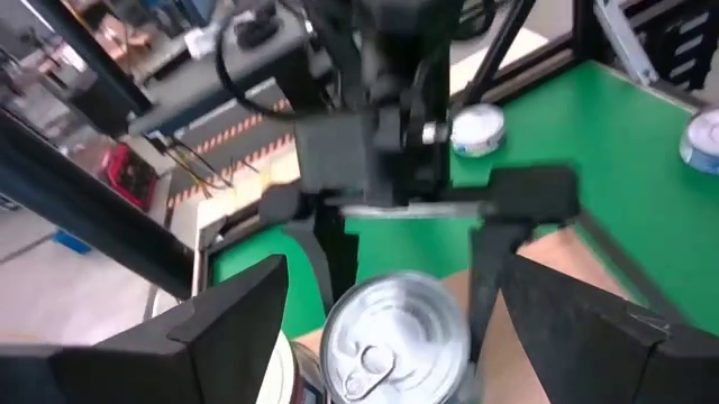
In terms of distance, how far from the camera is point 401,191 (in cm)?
16.1

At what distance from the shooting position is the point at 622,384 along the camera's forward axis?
6.3 cm

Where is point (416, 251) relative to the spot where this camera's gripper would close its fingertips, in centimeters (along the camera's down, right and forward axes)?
(4.2, 6.1, 37.2)

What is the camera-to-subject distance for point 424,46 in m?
0.18

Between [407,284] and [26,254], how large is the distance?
12.341 ft

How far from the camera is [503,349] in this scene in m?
0.23

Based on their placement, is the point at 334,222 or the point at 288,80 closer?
the point at 334,222

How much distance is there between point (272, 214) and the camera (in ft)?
0.75

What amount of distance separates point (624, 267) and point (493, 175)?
11.54 inches

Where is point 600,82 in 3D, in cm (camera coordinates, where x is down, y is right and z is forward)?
(-18.7, 35.9, 54.4)

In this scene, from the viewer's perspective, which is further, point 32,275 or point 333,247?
point 32,275

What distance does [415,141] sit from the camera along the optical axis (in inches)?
6.28

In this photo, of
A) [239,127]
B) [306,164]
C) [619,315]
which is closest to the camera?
[619,315]

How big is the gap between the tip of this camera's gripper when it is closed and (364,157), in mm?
56

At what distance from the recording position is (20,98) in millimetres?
3069

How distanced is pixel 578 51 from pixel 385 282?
0.58m

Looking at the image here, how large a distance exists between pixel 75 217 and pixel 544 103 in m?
0.98

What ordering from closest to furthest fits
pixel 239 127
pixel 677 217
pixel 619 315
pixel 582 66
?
pixel 619 315, pixel 677 217, pixel 582 66, pixel 239 127

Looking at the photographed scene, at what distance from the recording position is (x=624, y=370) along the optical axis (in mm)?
63

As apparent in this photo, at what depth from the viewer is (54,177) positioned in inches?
30.11

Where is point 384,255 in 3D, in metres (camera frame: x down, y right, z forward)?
(0.067, 0.030, 0.498)

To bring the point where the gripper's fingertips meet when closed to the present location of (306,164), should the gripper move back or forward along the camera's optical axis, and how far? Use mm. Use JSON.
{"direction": "forward", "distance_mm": 53}

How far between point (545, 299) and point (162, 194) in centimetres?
278.5

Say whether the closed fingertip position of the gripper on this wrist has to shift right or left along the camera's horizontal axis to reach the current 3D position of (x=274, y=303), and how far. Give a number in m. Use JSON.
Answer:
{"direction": "left", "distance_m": 0.033}

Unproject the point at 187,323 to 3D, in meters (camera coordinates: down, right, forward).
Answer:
(0.021, -0.031, 0.065)

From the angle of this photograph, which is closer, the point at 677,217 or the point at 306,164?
the point at 306,164

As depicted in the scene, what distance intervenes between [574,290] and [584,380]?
18mm
